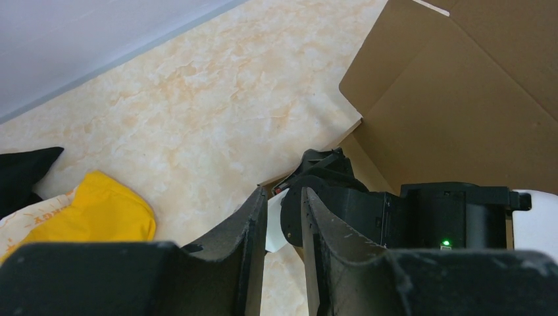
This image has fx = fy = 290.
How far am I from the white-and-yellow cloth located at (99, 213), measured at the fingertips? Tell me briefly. Measured from the fingertips, the white-and-yellow cloth located at (99, 213) is 39.8 centimeters away.
